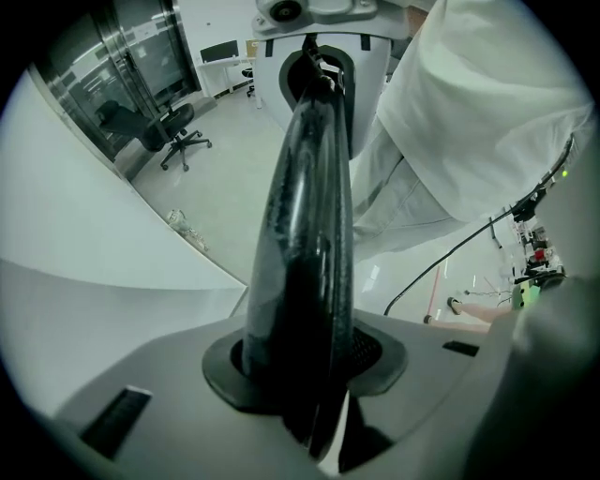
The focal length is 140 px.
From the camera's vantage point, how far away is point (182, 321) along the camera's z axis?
34.3 cm

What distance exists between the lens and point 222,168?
1206 millimetres

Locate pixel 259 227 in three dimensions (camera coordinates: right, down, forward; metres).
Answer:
(-0.313, -0.076, 1.043)

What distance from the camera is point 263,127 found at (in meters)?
1.456

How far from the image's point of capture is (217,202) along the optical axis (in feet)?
3.564

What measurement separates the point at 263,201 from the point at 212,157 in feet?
2.753

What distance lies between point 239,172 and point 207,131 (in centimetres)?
101.2

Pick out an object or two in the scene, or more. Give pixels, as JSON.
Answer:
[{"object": "black bar", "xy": [308, 217]}]

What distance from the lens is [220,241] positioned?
3.225ft

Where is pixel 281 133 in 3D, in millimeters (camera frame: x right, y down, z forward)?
(-222, -1202, 1427)

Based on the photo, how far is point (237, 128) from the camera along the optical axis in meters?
1.423

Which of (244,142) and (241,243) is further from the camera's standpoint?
(244,142)

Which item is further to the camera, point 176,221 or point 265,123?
point 265,123

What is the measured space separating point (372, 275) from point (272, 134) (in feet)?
5.775

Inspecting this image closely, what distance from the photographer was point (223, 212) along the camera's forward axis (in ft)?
3.480

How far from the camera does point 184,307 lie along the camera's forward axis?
1.096 feet

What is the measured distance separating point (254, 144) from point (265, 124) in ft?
1.472

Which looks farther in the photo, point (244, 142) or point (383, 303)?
point (244, 142)
